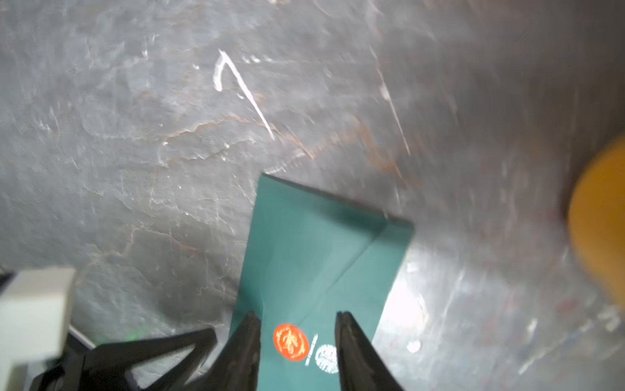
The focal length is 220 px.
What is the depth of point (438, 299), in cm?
13.4
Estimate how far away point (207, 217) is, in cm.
18.1
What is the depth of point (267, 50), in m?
0.144
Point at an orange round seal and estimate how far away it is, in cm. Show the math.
Location: (291, 341)
Edges: (276, 327), (305, 356)
Size in the image = √((305 − 276)² + (356 − 327)²) = 41 px
Actual size ≈ 3.1 cm
Distance from the camera = focal length × actual size ÷ size in the image = 220 × 3.1 ÷ 41 = 16.6 cm
